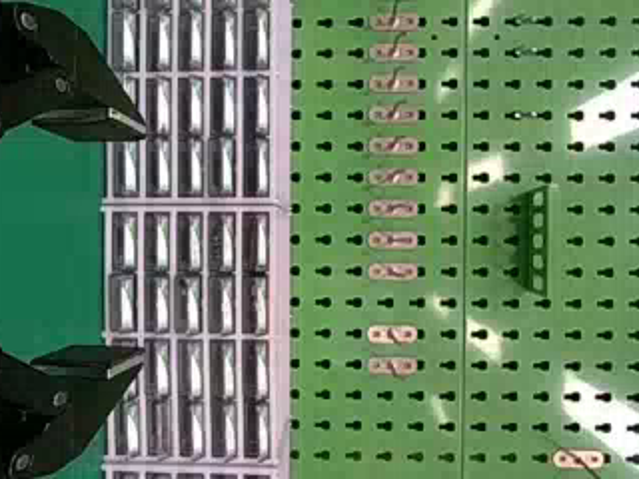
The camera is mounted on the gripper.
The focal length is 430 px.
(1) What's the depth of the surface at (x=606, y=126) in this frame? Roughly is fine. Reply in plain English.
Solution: The camera is separated from the surface at (x=606, y=126) by 66 centimeters.
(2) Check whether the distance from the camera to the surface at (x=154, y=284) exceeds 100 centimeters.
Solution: no
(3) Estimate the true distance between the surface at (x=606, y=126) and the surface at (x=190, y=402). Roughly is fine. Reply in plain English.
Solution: The surface at (x=606, y=126) and the surface at (x=190, y=402) are 74 centimeters apart.
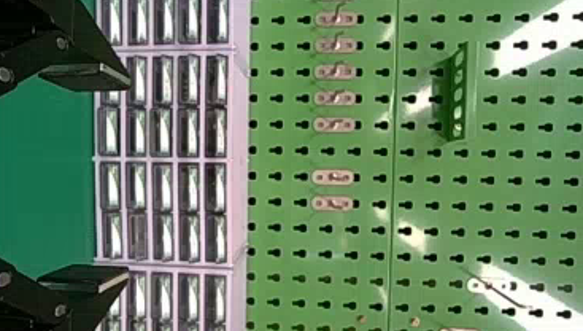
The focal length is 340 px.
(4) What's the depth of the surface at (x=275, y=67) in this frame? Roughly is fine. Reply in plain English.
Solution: The camera is separated from the surface at (x=275, y=67) by 67 centimeters.
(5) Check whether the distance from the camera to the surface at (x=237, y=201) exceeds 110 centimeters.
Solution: no
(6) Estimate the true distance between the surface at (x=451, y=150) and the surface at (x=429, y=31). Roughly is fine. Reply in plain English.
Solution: The surface at (x=451, y=150) and the surface at (x=429, y=31) are 23 centimeters apart.
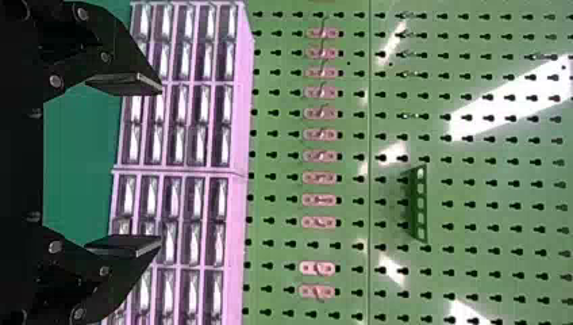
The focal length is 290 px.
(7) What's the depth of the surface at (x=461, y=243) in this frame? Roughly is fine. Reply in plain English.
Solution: The camera is separated from the surface at (x=461, y=243) by 64 centimeters.
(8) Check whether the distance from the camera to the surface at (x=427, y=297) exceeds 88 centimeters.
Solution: no
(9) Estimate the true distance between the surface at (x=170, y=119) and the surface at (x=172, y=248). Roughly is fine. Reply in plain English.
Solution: The surface at (x=170, y=119) and the surface at (x=172, y=248) are 23 centimeters apart.
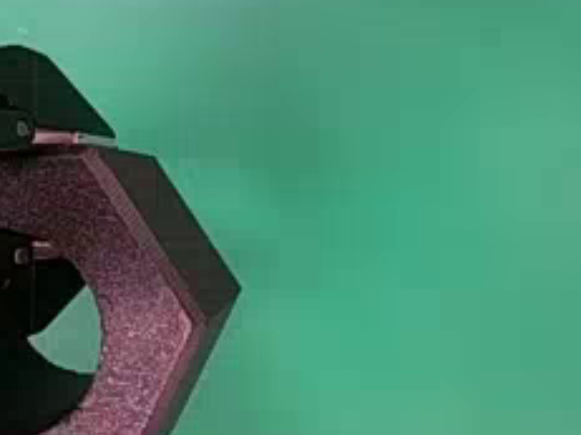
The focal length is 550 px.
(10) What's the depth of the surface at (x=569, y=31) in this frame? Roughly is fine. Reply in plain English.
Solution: The camera is separated from the surface at (x=569, y=31) by 29 centimeters.
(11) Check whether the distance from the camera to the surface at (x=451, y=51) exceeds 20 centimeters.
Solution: yes
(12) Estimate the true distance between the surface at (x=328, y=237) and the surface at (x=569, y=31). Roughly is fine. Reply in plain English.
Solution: The surface at (x=328, y=237) and the surface at (x=569, y=31) are 18 centimeters apart.
